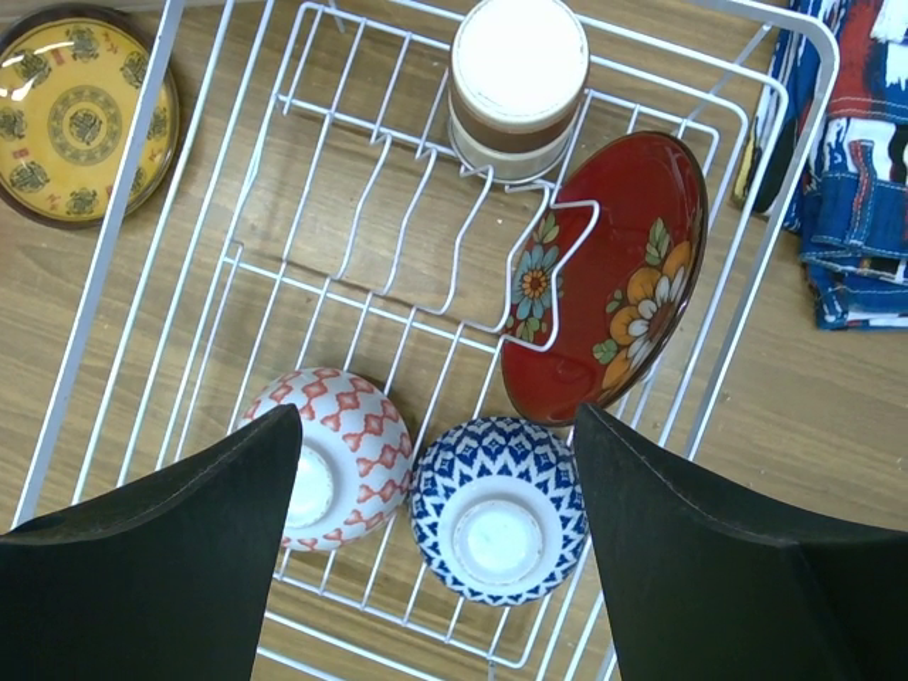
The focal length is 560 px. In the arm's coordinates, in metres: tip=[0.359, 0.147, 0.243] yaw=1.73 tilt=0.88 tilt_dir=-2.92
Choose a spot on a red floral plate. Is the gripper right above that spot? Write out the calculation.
Red floral plate: at (626, 284)
Spot straight below the gripper: (478, 373)
Offset right in the picture ~ 0.077 m
Offset up in the picture ~ 0.046 m
Picture right, in the arm's axes = (cos(yaw), sin(yaw)) = (cos(1.73), sin(1.73)) = (-0.159, 0.987)
Picture up, in the arm's axes = (-sin(yaw), cos(yaw)) = (-0.987, -0.159)
Move = offset right * picture right + offset up * picture up = 0.077 * (-0.159, 0.987) + 0.046 * (-0.987, -0.159) = (-0.058, 0.069) m
New position = tip + move = (0.359, 0.147) + (-0.058, 0.069) = (0.301, 0.216) m
Length of the move = sqrt((-0.058)**2 + 0.069**2) = 0.090 m
Lined up (within 0.02 m)? 0.090 >= 0.02, so no
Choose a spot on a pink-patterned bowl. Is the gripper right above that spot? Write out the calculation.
Pink-patterned bowl: at (355, 474)
Spot straight below the gripper: (478, 373)
Offset right in the picture ~ -0.066 m
Offset up in the picture ~ -0.052 m
Picture right, in the arm's axes = (cos(yaw), sin(yaw)) = (cos(1.73), sin(1.73)) = (-0.159, 0.987)
Picture up, in the arm's axes = (-sin(yaw), cos(yaw)) = (-0.987, -0.159)
Move = offset right * picture right + offset up * picture up = -0.066 * (-0.159, 0.987) + (-0.052) * (-0.987, -0.159) = (0.062, -0.057) m
New position = tip + move = (0.359, 0.147) + (0.062, -0.057) = (0.421, 0.090) m
Length of the move = sqrt(0.062**2 + (-0.057)**2) = 0.084 m
Lined up (within 0.02 m)? 0.084 >= 0.02, so no
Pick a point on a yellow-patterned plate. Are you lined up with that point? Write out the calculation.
Yellow-patterned plate: at (74, 60)
Spot straight below the gripper: (478, 373)
Offset right in the picture ~ -0.277 m
Offset up in the picture ~ 0.221 m
Picture right, in the arm's axes = (cos(yaw), sin(yaw)) = (cos(1.73), sin(1.73)) = (-0.159, 0.987)
Picture up, in the arm's axes = (-sin(yaw), cos(yaw)) = (-0.987, -0.159)
Move = offset right * picture right + offset up * picture up = -0.277 * (-0.159, 0.987) + 0.221 * (-0.987, -0.159) = (-0.174, -0.309) m
New position = tip + move = (0.359, 0.147) + (-0.174, -0.309) = (0.185, -0.162) m
Length of the move = sqrt((-0.174)**2 + (-0.309)**2) = 0.355 m
Lined up (within 0.02 m)? 0.355 >= 0.02, so no
